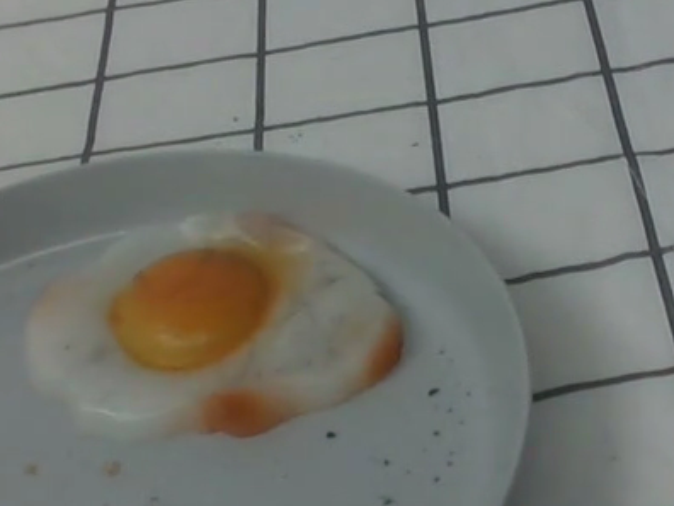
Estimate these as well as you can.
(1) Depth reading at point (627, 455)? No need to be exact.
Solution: roughly 12 in
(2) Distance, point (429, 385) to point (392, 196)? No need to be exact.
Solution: roughly 2 in
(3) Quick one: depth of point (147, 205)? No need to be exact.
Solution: roughly 15 in
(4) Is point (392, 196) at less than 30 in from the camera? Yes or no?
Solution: yes
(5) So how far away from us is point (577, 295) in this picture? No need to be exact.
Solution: roughly 14 in
